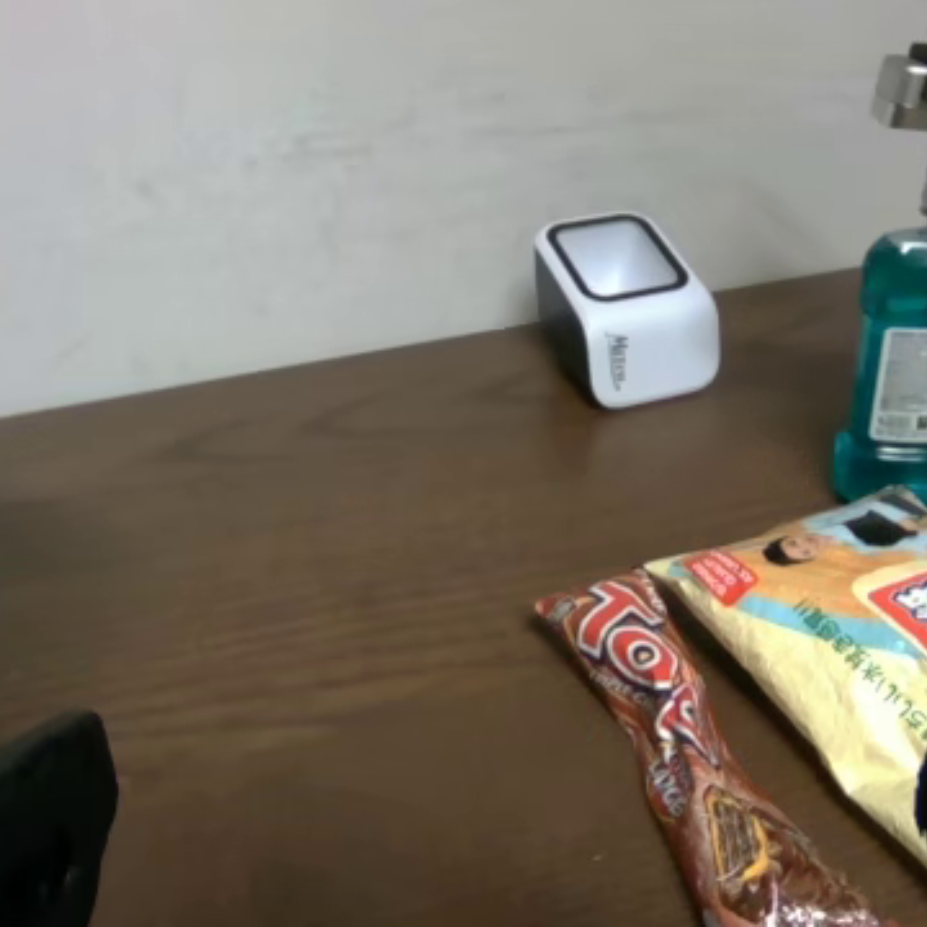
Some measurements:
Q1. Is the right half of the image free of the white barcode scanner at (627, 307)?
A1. no

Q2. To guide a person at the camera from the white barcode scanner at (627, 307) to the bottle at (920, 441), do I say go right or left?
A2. right

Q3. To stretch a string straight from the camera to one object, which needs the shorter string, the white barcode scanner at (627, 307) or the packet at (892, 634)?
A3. the packet

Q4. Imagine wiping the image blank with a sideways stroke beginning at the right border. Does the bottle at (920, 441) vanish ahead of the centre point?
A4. yes

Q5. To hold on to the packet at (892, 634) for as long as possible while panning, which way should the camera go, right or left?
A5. right

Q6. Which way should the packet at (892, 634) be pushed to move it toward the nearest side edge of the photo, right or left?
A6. right

